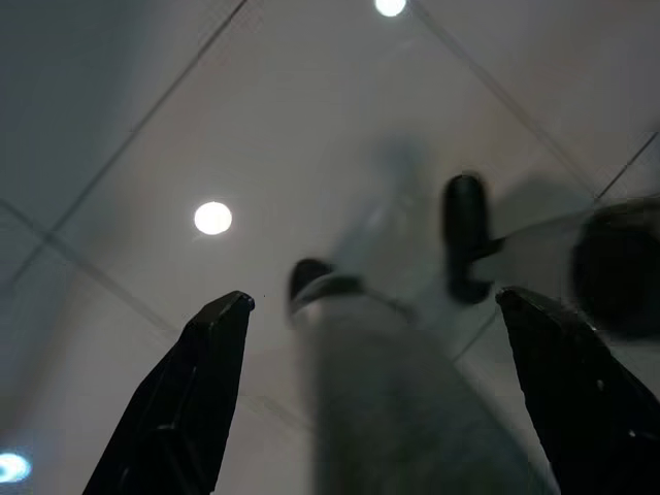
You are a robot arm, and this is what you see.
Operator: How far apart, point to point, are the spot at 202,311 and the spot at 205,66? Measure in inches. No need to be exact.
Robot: 23 inches or so.
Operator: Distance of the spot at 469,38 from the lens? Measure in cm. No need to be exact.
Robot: Its depth is about 61 centimetres.
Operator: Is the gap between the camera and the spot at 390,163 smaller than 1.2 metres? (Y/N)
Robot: Y
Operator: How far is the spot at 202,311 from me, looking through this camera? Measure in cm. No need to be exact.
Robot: 10 centimetres.
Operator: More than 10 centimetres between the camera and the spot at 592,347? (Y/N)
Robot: N
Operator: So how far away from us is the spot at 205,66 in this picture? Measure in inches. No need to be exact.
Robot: 23 inches or so.
